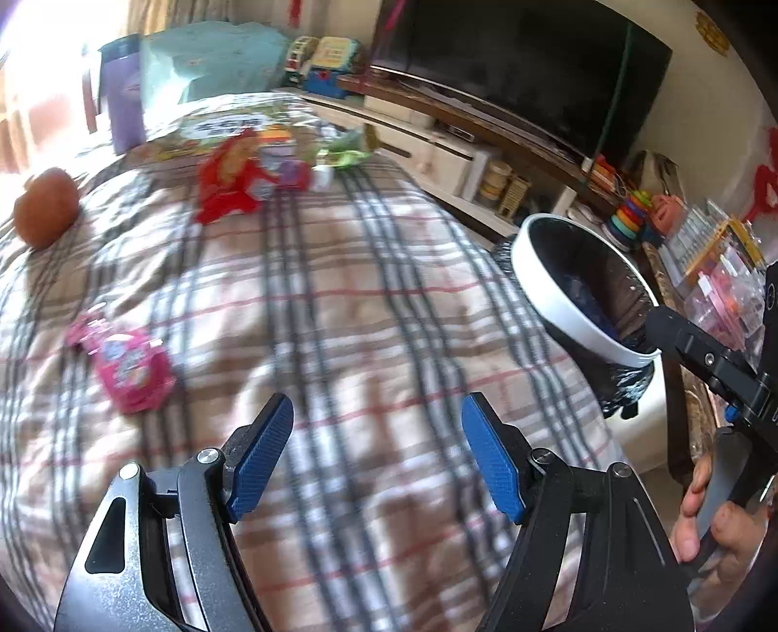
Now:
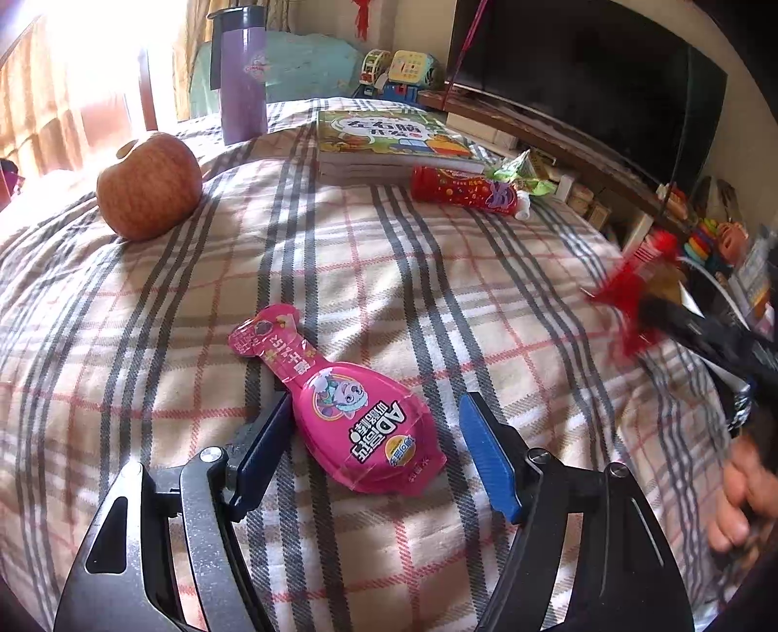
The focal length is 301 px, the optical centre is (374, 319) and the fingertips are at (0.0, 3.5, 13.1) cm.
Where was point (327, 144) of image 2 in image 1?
[165, 153]
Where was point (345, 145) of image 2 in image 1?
[177, 151]
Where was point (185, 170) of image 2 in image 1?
[64, 194]
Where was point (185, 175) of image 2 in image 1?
[63, 198]
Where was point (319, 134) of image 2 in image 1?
[167, 143]
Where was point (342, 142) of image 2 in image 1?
[177, 149]
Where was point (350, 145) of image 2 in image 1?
[182, 151]
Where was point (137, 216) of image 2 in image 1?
[34, 232]
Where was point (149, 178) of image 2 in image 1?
[40, 204]
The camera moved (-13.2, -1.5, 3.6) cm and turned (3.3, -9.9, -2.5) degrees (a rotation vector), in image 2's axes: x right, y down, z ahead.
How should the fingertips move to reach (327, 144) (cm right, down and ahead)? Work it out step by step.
In image 1: (165, 153)
Lens distortion: too large to triangulate
Depth by eye ≈ 23.5 cm
Right of the camera ≈ -4.2 cm
Down from the camera ≈ -15.7 cm
From the fingertips = (right, down, depth) - fingertips = (-4.2, -15.7, 23.5) - (0.0, 3.5, 13.1) = (-4.2, -19.2, 10.4) cm
Between the fingers? no
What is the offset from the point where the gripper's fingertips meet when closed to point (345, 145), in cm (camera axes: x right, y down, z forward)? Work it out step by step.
In image 1: (177, 151)
Lens distortion: too large to triangulate
Depth by eye ≈ 23.7 cm
Right of the camera ≈ -2.6 cm
Down from the camera ≈ -15.7 cm
From the fingertips = (right, down, depth) - fingertips = (-2.6, -15.7, 23.7) - (0.0, 3.5, 13.1) = (-2.6, -19.2, 10.6) cm
Between the fingers? no
